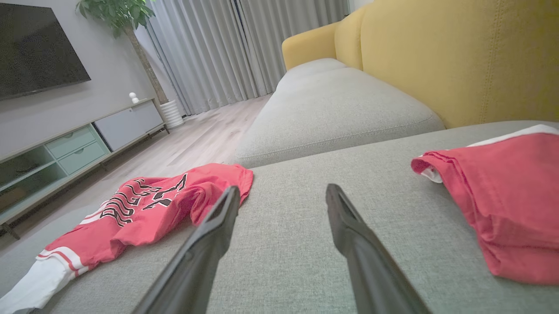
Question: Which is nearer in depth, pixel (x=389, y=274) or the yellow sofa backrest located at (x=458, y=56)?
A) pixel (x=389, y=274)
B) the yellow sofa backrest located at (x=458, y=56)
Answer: A

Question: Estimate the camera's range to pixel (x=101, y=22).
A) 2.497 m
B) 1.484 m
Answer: A

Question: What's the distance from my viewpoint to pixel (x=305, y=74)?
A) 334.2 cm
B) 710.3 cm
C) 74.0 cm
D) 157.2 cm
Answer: D

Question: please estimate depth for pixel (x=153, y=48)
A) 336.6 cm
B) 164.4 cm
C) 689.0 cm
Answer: A

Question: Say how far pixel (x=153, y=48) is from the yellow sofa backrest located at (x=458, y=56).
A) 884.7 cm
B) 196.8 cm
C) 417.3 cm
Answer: C

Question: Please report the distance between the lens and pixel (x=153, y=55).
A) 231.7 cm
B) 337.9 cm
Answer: B

